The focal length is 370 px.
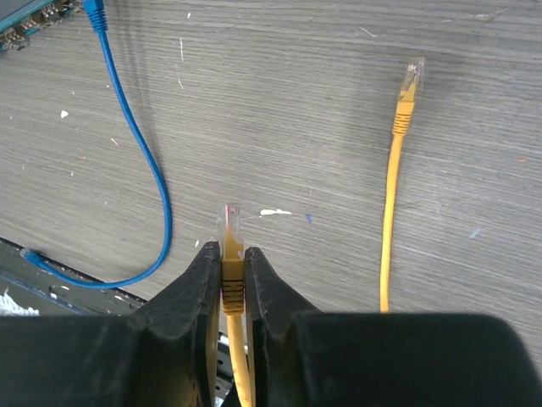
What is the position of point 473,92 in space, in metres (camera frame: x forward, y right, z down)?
(0.229, 0.121, -0.066)

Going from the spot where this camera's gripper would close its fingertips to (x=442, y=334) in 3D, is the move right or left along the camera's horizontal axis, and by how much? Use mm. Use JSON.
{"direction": "right", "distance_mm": 31}

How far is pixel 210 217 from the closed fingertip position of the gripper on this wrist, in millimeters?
186

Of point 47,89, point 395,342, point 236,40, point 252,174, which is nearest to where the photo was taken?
point 395,342

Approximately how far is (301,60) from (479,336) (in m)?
0.25

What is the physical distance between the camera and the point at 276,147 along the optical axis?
284 mm

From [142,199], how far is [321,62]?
20.9cm

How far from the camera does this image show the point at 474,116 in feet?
0.77

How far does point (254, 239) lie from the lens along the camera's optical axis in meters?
0.32

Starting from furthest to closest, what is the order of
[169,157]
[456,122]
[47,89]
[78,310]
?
1. [78,310]
2. [47,89]
3. [169,157]
4. [456,122]

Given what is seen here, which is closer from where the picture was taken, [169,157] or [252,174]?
[252,174]

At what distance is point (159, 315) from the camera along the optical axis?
2.95 inches

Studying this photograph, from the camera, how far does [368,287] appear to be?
0.988ft

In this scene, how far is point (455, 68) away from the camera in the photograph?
0.23 metres

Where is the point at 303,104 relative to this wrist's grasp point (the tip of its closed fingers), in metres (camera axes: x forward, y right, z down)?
(0.117, 0.038, -0.090)

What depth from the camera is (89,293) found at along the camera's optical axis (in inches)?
16.99

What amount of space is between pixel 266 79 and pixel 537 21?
0.517 ft

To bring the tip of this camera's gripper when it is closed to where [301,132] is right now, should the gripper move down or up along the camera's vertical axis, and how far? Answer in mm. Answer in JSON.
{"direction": "up", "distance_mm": 72}

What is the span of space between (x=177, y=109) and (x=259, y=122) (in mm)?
74

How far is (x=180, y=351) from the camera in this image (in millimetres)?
52

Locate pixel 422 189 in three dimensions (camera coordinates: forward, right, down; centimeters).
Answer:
(26.0, 10.3, -1.0)

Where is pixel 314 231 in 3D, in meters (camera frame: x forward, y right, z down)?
(0.300, 0.034, 0.023)

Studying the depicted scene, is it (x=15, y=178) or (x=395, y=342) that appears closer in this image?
(x=395, y=342)

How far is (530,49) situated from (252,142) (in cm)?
17.8

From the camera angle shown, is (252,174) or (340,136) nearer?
(340,136)

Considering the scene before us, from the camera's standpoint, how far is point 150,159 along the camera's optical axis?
319 millimetres

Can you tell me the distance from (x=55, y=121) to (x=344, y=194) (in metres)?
0.29
